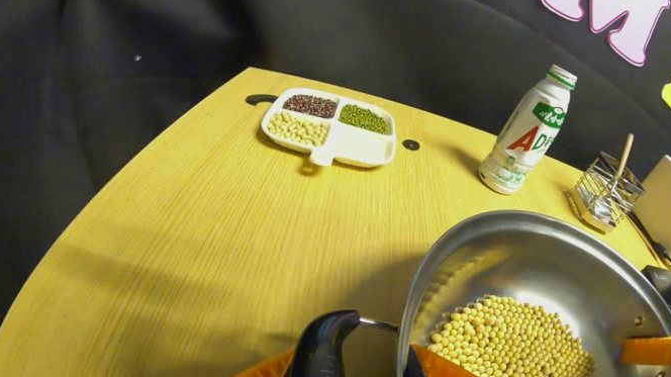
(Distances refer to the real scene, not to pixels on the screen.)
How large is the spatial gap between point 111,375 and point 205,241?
13.0cm

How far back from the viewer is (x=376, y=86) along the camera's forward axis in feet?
1.959

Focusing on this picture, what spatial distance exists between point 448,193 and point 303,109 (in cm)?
21.4

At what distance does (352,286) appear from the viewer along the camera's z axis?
0.224m

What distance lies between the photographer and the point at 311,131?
0.360 meters

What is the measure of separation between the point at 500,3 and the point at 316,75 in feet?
1.319

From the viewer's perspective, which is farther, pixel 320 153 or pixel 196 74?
pixel 196 74

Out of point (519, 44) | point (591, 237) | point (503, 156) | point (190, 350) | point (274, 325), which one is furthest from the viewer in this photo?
point (519, 44)

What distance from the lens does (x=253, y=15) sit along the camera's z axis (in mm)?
488

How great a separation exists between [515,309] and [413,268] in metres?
0.100

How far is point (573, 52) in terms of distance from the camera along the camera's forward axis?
0.501 metres

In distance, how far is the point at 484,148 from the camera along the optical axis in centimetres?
50.6

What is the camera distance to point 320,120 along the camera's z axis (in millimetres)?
382

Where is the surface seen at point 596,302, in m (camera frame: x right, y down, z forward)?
(0.250, 0.121, 0.216)

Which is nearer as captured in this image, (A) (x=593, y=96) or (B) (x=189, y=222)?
(B) (x=189, y=222)

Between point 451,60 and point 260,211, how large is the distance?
51.6cm

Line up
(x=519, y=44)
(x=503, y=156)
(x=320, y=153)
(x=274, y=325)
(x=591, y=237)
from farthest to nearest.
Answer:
(x=519, y=44) → (x=503, y=156) → (x=320, y=153) → (x=591, y=237) → (x=274, y=325)

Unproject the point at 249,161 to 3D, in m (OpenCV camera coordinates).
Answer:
(-0.086, -0.031, 0.312)

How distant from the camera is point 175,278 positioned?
0.621 feet

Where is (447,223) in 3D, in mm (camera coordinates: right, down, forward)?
(113, 40, 312)

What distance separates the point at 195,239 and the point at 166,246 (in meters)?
0.023

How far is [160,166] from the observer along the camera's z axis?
10.66 inches

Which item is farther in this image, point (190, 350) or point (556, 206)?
point (556, 206)
